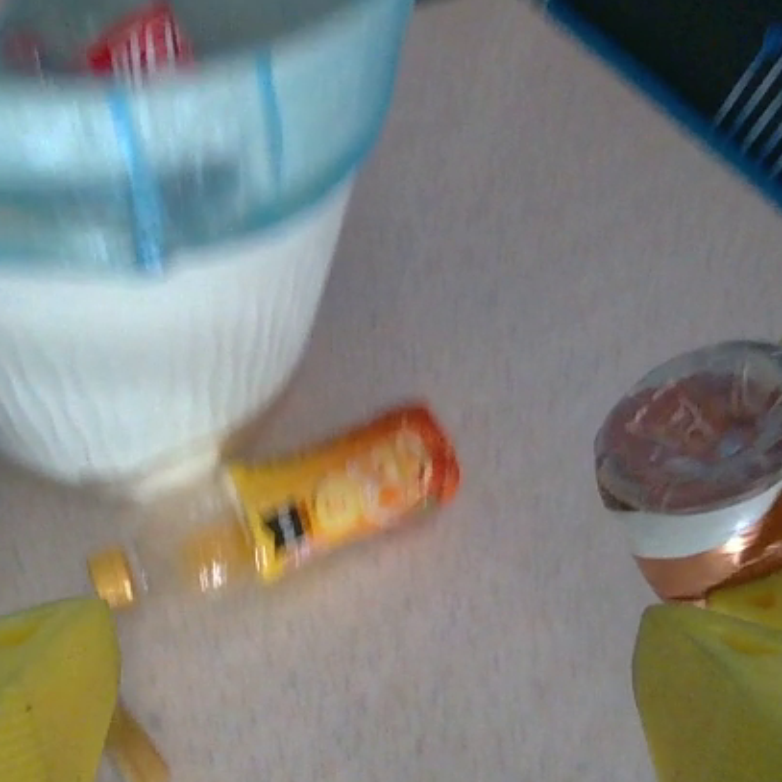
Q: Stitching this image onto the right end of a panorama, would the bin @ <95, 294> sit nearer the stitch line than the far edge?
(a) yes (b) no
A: a
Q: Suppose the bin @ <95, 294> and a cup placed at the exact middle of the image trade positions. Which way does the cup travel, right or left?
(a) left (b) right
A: a
